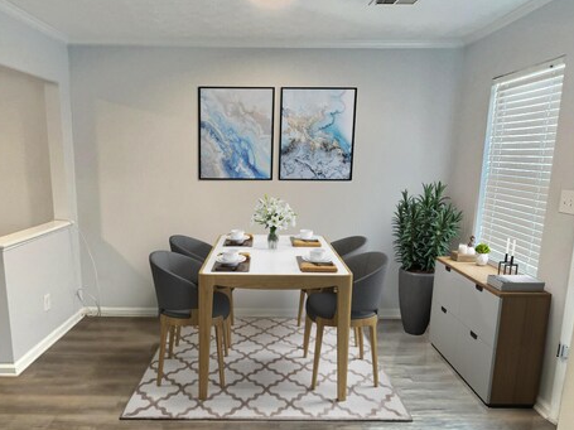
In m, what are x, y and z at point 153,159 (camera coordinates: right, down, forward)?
(-1.30, -0.53, 3.86)

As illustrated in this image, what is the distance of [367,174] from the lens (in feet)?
13.0

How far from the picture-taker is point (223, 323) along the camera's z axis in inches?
117

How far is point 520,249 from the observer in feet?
9.80

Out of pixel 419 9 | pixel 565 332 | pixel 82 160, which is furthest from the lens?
pixel 82 160

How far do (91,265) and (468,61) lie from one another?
410 centimetres

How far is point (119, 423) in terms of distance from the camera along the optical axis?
2355 millimetres

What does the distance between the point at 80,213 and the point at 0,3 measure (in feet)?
6.08

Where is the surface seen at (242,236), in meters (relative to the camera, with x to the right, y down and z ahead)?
(-0.39, 0.19, 3.50)

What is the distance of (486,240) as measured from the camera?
347cm

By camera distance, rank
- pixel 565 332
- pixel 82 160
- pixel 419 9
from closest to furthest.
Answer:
pixel 565 332
pixel 419 9
pixel 82 160

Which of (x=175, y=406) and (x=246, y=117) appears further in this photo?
(x=246, y=117)

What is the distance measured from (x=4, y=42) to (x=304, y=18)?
2.17 metres

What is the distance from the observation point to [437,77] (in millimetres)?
3880

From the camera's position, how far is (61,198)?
3.71 m

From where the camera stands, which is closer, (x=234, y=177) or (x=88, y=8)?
(x=88, y=8)

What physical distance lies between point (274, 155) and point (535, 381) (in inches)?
107

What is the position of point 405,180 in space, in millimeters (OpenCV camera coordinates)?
(1152, -327, 3997)

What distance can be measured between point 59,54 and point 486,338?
4132mm

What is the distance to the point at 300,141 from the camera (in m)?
3.89

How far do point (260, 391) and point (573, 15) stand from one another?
3.06 m

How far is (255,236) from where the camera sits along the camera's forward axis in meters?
3.75

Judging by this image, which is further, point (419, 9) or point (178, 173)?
point (178, 173)
